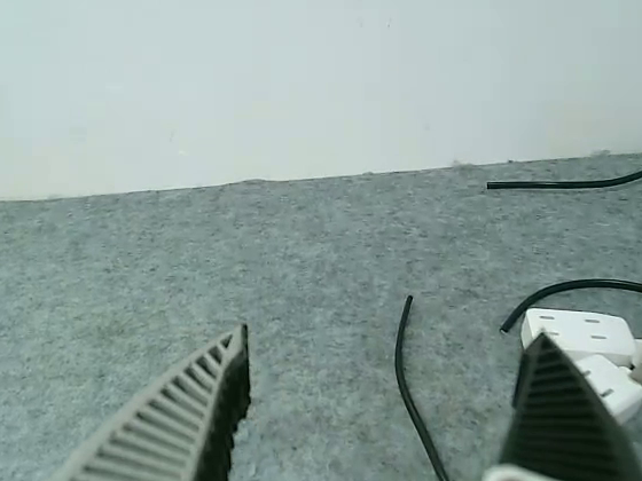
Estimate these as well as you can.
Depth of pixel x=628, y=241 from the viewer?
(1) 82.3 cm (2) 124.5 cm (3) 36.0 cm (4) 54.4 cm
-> 3
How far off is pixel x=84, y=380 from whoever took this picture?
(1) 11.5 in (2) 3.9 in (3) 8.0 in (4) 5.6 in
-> 1
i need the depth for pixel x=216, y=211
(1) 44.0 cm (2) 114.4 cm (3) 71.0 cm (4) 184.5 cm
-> 1
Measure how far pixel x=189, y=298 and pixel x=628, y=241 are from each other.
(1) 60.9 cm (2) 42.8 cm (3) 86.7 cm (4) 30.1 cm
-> 4
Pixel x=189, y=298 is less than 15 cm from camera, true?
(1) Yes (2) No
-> 2
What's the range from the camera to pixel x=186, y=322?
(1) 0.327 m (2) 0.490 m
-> 1
